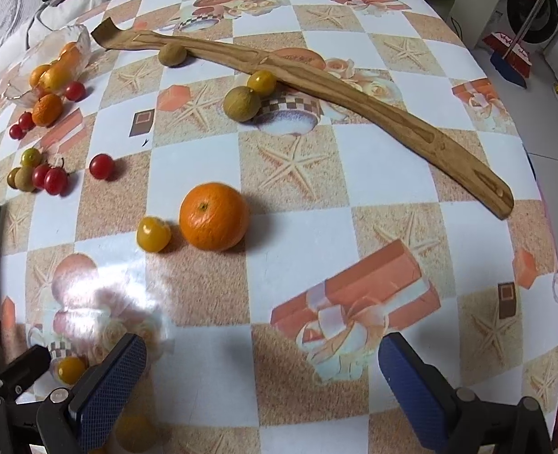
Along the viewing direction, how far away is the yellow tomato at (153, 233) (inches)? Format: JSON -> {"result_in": 5.9}
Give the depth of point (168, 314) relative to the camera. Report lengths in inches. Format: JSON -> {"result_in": 6.0}
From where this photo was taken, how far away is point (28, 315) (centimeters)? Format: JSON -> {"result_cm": 15.2}
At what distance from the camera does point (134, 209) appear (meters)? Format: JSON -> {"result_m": 0.173}
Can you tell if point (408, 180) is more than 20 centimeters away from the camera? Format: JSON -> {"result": false}
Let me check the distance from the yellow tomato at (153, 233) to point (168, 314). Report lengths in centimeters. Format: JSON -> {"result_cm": 4.9}
